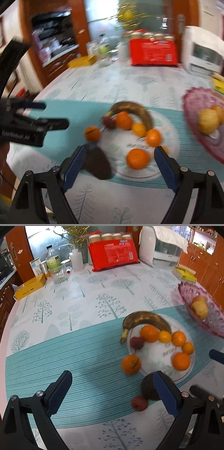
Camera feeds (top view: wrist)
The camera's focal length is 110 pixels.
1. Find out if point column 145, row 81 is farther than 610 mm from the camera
no
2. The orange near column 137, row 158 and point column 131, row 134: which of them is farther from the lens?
point column 131, row 134
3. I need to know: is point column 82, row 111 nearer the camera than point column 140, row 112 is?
no
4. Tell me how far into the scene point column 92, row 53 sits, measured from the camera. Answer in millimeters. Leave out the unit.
701
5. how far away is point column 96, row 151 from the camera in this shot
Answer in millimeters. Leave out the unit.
187
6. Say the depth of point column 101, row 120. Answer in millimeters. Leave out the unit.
302
